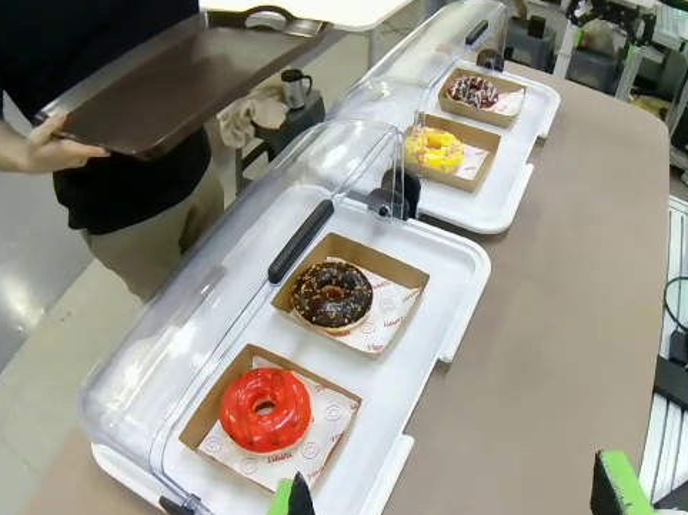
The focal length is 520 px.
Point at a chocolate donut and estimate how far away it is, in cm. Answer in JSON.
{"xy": [331, 296], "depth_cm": 58.5}
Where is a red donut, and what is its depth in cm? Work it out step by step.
Pixel: (266, 405)
Opposite edges: (220, 410), (310, 410)
Size in pixels = 310 - 220 = 90 px
Physical size ≈ 9.1 cm
Distance = focal length × physical size / size in pixels = 520 × 9.1 / 90 = 52.6 cm
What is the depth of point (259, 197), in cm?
46.2
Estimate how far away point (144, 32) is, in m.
0.625
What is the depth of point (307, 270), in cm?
60.6
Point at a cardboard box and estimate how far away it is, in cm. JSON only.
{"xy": [474, 137], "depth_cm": 80.0}
